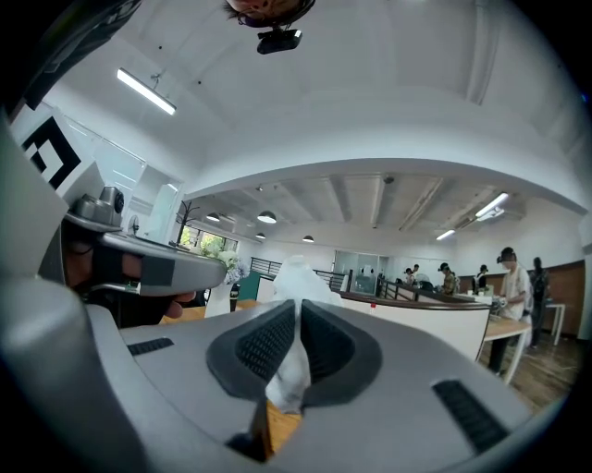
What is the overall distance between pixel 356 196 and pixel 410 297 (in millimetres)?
3403

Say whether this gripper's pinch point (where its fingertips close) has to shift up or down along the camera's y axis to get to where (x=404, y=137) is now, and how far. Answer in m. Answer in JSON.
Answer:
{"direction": "up", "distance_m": 0.987}

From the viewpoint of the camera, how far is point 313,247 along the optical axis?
6.978 meters

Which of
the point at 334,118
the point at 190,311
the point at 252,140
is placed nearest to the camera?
the point at 190,311

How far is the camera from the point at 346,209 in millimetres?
5424

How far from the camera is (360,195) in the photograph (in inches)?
170.09

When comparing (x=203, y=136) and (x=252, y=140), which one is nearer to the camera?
(x=252, y=140)

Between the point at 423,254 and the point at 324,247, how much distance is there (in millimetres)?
4744

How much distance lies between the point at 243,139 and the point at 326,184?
2.669 metres

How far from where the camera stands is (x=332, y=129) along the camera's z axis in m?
1.367

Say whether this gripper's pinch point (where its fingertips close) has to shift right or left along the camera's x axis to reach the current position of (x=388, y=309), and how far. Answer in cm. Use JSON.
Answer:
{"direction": "right", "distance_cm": 56.2}

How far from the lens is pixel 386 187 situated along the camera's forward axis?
3454 millimetres

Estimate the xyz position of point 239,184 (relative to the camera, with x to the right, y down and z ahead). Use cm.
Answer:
(-90.3, -77.1, 201.4)

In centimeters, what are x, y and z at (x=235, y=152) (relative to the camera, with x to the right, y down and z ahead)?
(-110.8, -145.6, 218.0)

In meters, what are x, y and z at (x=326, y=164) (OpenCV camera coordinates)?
(0.302, -0.691, 1.296)

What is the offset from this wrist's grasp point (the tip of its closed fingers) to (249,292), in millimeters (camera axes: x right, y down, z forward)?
(-481, 553, 1215)

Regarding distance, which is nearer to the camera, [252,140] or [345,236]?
[252,140]

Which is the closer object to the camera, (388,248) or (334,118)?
(334,118)

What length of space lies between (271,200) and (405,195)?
187.95 inches

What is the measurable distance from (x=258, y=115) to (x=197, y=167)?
195.6 cm

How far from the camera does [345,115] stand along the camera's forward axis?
4.437 ft

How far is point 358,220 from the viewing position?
6.088m

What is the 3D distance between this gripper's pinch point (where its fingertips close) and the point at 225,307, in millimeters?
423

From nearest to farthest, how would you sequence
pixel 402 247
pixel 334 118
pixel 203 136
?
pixel 334 118
pixel 203 136
pixel 402 247

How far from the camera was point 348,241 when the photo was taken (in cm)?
645.0

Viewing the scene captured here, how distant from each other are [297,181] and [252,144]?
2.323 meters

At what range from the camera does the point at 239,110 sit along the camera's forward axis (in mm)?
2093
